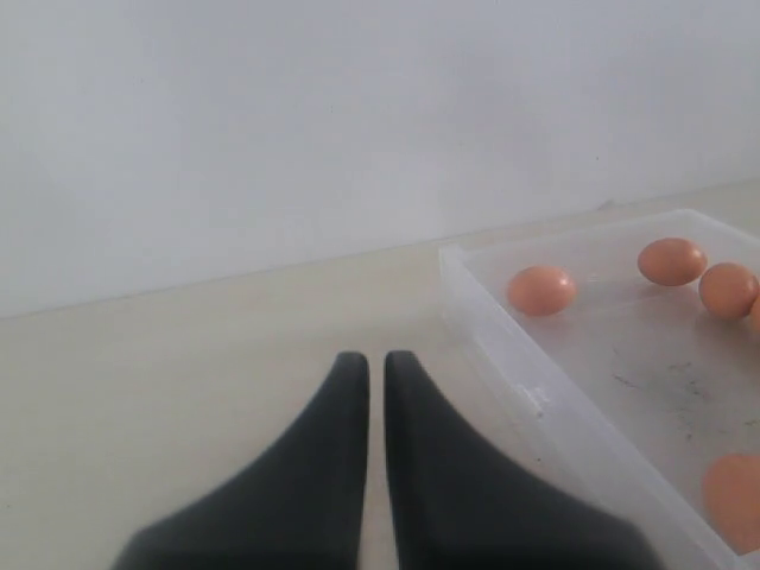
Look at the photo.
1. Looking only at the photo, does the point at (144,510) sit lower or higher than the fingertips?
Lower.
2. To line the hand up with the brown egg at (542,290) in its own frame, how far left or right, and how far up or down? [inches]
right: 5.3 and down: 4.8
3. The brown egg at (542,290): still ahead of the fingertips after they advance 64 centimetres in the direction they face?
Nope.
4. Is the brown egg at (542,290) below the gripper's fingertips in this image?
Nope.
